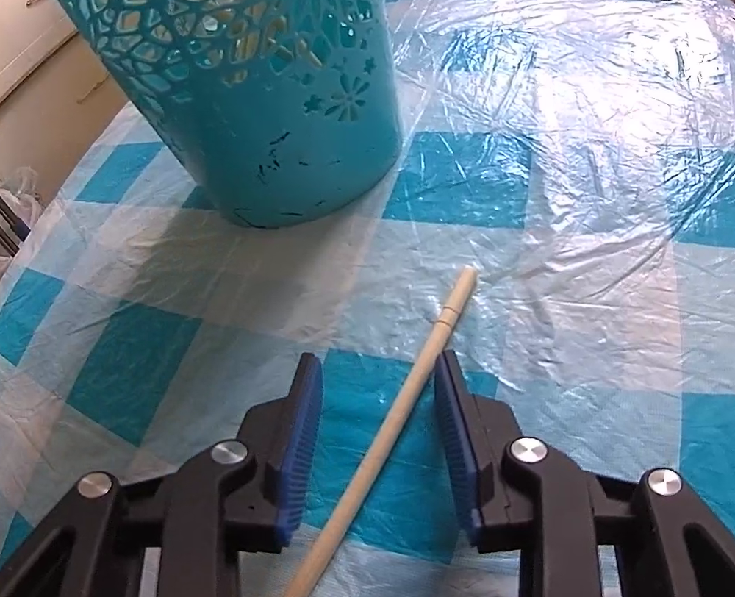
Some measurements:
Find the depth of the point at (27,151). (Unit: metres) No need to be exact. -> Its depth is about 0.87 metres.
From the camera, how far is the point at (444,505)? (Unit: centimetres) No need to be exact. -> It's 11 centimetres away.
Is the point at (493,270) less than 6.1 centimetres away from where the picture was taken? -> no
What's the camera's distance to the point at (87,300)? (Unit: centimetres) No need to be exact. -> Its depth is about 19 centimetres.
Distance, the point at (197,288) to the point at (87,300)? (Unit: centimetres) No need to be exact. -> About 7 centimetres, straight-line.
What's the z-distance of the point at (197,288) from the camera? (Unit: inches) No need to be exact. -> Looks like 7 inches.
